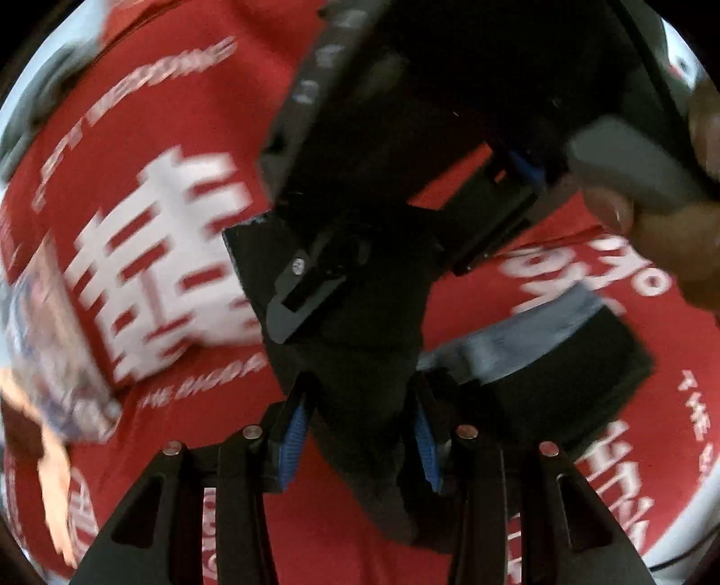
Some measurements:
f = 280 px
depth reading for the surface at (343, 399):
4 inches
the red cloth at (189, 113) depth estimate:
9 inches
distance from camera to the surface at (342, 532):
8 inches
